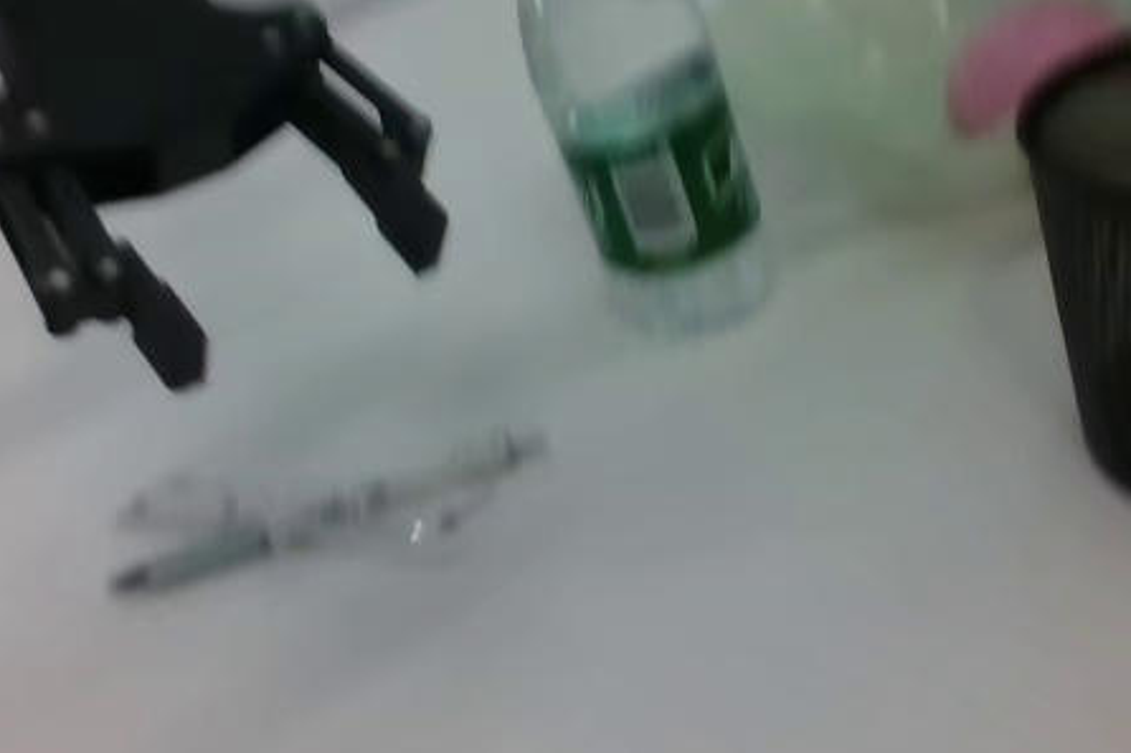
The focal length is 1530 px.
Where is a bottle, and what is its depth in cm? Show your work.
Position in the image: (612, 21)
Edge pixels: (542, 103), (713, 48)
Size in pixels = sqrt((713 - 542)**2 + (103 - 48)**2) = 180 px
Real size ~ 5.8 cm
Depth = focal length * real size / size in pixels = 1530 * 5.8 / 180 = 49.3 cm
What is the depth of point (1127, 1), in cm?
61.4
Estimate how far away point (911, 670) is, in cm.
37.8
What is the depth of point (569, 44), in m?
0.480
